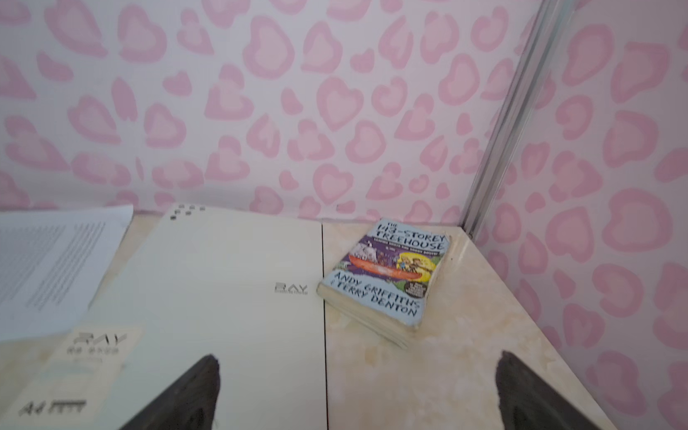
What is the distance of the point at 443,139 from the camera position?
1.622ft

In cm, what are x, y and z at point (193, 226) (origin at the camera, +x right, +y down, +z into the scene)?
(-23.5, 1.6, 44.8)

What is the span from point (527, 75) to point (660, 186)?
232mm

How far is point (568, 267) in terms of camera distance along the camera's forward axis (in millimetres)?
386

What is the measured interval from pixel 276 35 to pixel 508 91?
1.265 feet

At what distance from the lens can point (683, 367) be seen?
0.886 feet

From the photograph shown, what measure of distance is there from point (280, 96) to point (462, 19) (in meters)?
0.29

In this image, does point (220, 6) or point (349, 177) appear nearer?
point (220, 6)

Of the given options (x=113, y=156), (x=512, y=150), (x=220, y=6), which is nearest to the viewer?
(x=220, y=6)

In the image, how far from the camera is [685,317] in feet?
0.88

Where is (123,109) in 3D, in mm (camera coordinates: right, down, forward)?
(-313, -142, 408)

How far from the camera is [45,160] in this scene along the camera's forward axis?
0.43 meters

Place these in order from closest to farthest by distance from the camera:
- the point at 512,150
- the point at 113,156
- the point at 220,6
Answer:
the point at 220,6 < the point at 113,156 < the point at 512,150

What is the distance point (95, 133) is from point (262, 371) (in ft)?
1.32

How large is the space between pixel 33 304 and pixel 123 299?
8.2 cm

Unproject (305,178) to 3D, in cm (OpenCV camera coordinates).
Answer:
(-6.7, -6.1, 49.6)

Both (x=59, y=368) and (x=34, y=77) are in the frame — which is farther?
(x=34, y=77)

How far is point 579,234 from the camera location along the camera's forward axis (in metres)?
0.37

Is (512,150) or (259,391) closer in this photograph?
(259,391)

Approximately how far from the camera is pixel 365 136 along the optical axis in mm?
474

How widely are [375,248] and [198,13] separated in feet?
1.24

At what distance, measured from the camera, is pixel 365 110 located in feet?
1.48

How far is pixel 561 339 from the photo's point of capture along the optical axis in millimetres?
392
